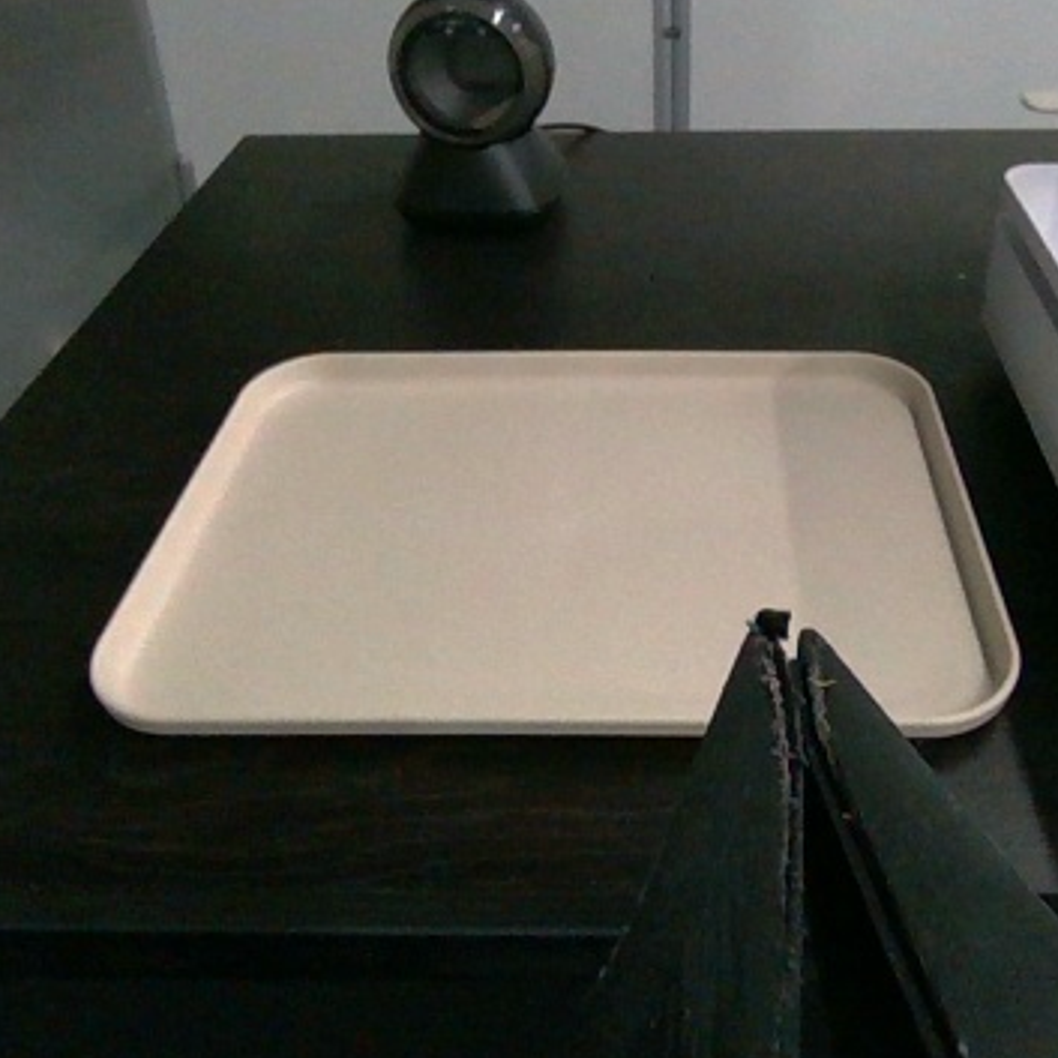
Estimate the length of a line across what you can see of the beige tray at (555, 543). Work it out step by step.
True size: about 30.3 cm
Opposite edges: (157, 543), (981, 543)
Size in the image = 981 - 157 = 824 px
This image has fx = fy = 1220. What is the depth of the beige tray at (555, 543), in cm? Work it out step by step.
Depth = focal length * true size / size in the image = 1220 * 30.3 / 824 = 44.9 cm
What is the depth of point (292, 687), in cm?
39.9
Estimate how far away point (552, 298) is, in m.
0.630
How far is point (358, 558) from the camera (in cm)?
45.3
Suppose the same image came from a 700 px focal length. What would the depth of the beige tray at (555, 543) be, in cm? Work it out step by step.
Depth = focal length * true size / size in the image = 700 * 30.3 / 824 = 25.7 cm
